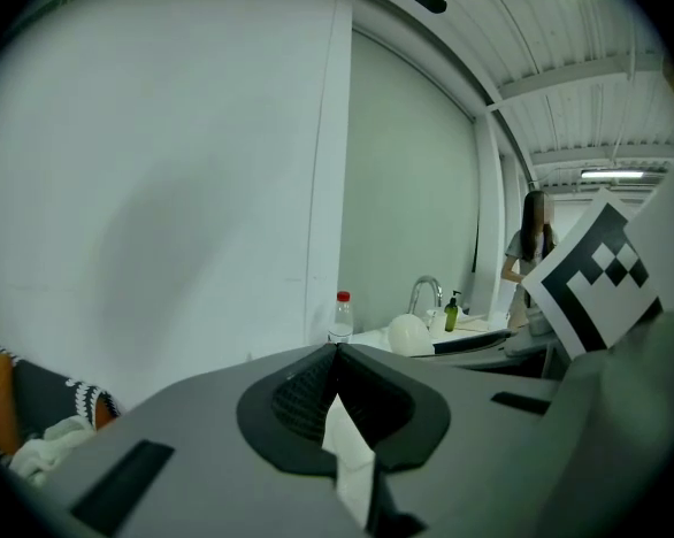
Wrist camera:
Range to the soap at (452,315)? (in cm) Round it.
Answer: I'd say 75 cm.
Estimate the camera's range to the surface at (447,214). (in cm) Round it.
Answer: It's 118 cm away.
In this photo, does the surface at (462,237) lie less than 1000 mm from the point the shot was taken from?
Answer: Nope.
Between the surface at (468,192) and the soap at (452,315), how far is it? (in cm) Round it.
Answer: ~135 cm
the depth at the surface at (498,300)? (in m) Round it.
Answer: That's 1.47 m.
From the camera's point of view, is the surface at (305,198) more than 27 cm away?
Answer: Yep.
